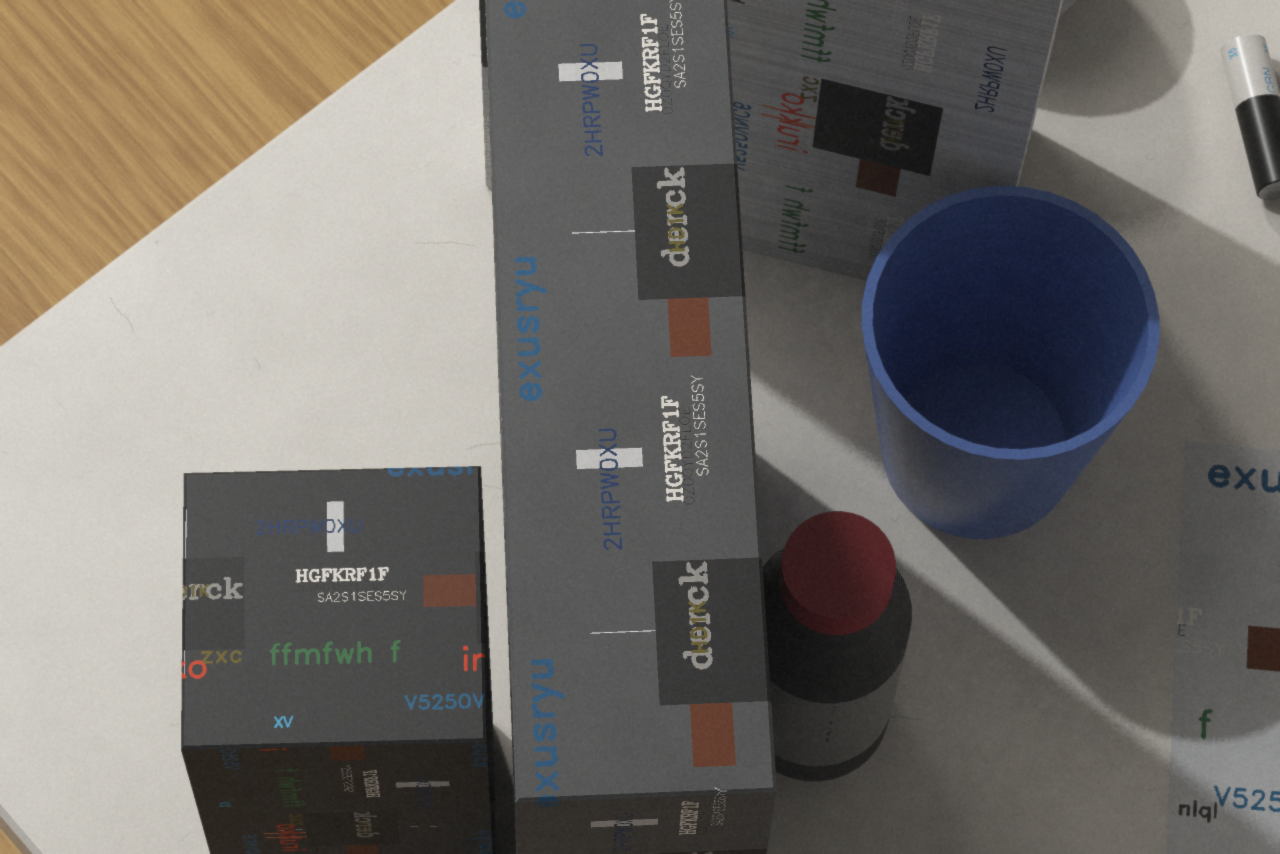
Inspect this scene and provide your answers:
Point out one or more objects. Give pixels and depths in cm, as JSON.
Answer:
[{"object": "bottle", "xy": [833, 644], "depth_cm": 108.5}, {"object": "cup", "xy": [1002, 353], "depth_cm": 121.5}]

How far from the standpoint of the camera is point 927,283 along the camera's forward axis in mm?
1171

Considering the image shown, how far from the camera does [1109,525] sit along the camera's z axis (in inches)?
47.54

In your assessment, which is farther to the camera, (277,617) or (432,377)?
(432,377)

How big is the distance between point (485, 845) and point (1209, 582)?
0.866 ft

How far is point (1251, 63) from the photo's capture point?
1.250 metres

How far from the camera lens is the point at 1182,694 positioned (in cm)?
118.8

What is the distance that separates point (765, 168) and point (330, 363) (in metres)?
0.145

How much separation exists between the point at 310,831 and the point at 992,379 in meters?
0.290

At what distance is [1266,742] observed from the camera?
118.3cm

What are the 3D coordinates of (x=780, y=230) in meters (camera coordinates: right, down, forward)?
(0.042, -0.058, 1.219)

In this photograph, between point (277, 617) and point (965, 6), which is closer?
point (277, 617)

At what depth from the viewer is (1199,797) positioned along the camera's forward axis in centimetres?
117.6

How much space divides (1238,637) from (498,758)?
0.218 meters

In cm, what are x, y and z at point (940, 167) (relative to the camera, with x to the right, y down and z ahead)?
(8.4, -7.3, 115.3)

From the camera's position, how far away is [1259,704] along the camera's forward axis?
1187 millimetres

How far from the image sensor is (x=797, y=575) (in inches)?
42.20

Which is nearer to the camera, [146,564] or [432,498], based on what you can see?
[432,498]
